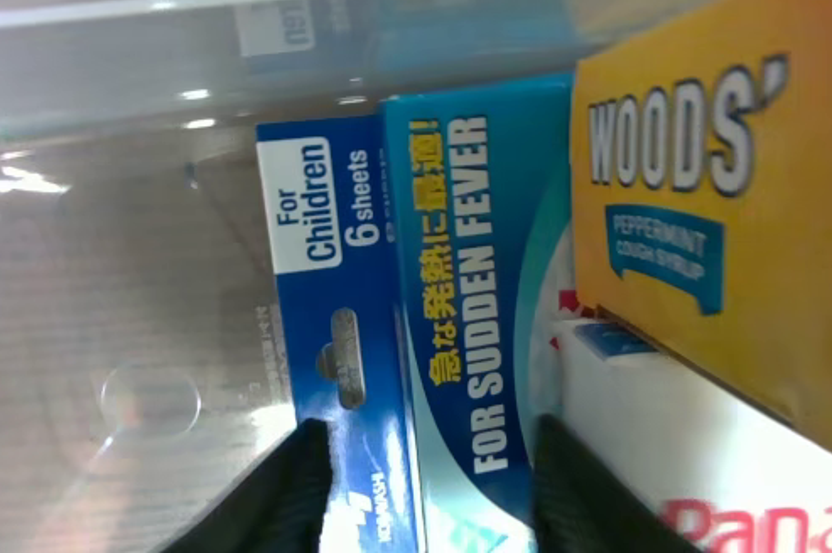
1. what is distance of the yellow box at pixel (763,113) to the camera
4.6 cm
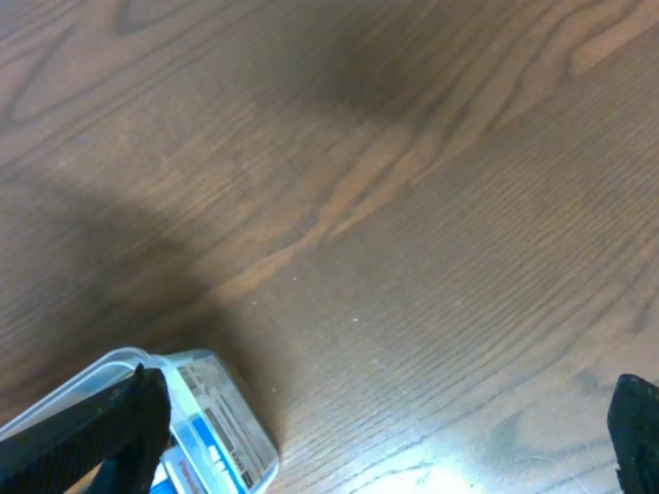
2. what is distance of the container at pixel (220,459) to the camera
27.2 cm
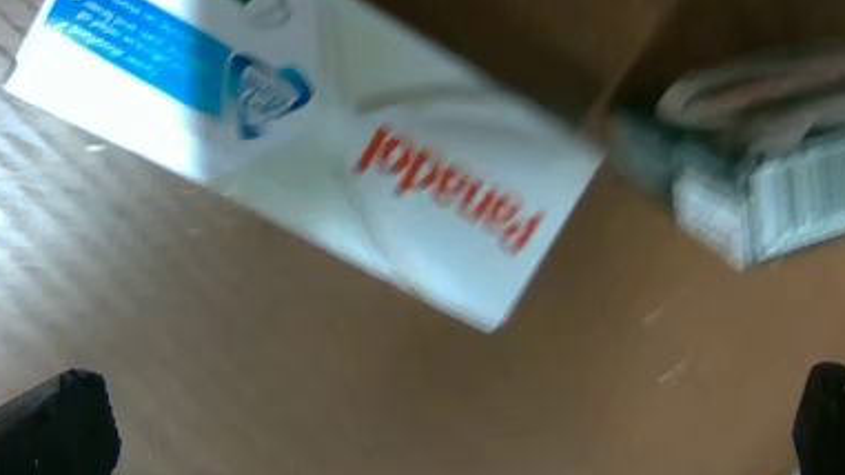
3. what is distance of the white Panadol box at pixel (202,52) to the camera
14.5 cm
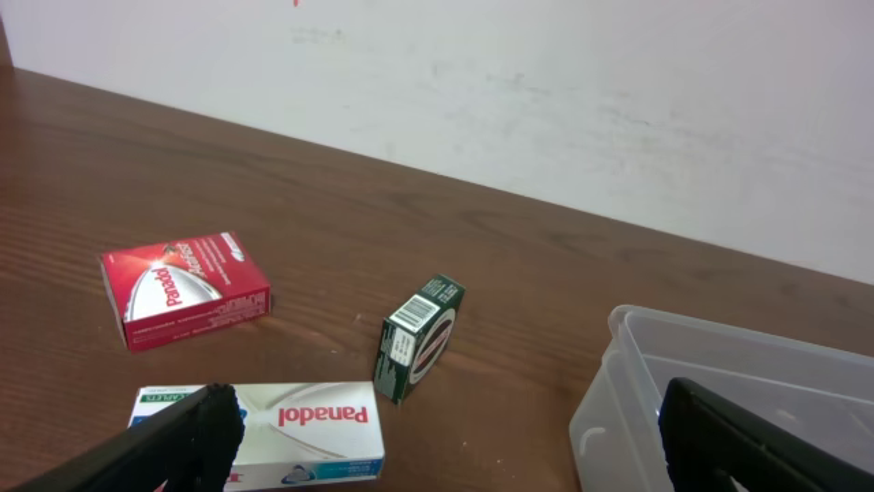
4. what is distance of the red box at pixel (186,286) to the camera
28.9 cm
